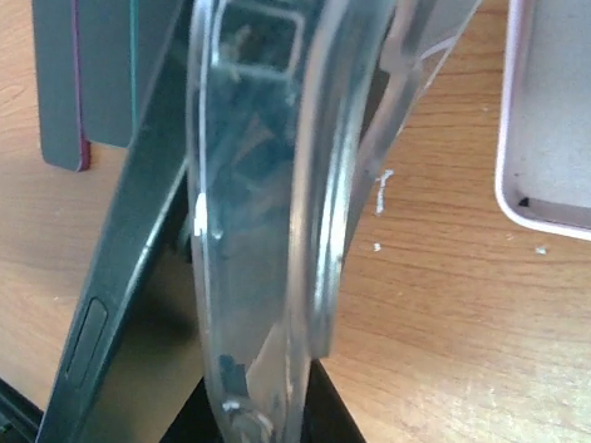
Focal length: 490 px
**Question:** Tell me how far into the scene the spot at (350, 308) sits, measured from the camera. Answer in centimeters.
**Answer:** 23.2 cm.

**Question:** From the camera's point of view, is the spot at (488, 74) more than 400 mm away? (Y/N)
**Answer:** N.

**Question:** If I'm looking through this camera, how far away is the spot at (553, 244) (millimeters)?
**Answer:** 175 mm.

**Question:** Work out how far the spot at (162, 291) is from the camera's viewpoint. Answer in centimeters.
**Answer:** 7.9 cm.

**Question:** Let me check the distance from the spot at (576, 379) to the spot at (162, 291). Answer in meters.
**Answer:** 0.159 m.

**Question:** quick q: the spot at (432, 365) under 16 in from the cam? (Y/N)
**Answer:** Y.

